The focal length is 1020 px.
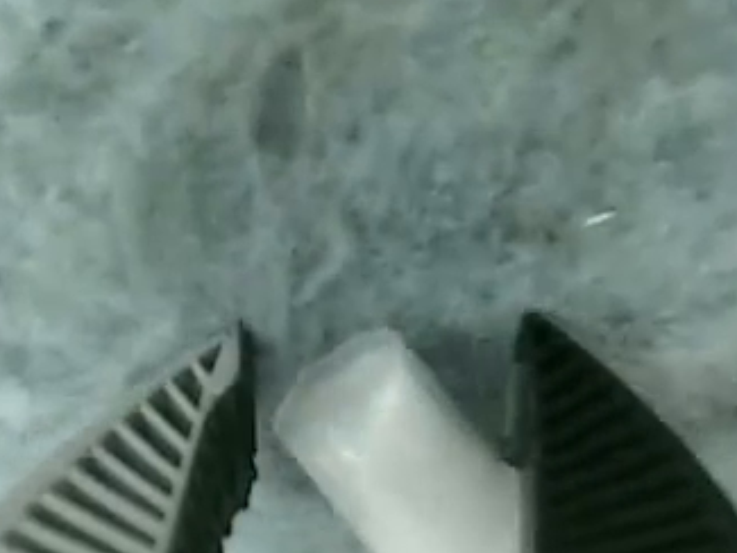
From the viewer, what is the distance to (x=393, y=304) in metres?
0.13

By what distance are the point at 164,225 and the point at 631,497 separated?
0.06 m

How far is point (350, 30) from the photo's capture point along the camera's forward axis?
11.2 centimetres

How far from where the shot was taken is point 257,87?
115 millimetres

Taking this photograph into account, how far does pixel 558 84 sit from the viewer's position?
0.11m

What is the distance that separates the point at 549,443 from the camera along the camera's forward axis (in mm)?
108

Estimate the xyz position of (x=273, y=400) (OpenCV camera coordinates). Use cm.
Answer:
(-1.2, 1.6, 13.3)

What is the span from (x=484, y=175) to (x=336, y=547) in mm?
56

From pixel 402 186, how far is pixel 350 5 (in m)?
0.02

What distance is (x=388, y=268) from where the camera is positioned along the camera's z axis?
0.12m

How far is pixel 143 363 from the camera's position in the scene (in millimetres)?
131

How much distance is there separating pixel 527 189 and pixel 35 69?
58 mm

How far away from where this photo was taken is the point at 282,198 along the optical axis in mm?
121

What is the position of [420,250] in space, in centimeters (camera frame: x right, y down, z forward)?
(0.6, -0.3, 12.3)

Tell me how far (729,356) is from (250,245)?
0.201ft

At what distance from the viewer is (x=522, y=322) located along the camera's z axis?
12.6cm

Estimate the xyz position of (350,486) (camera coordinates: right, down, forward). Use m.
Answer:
(-0.002, 0.025, 0.122)

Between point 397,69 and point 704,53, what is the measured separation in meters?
0.03
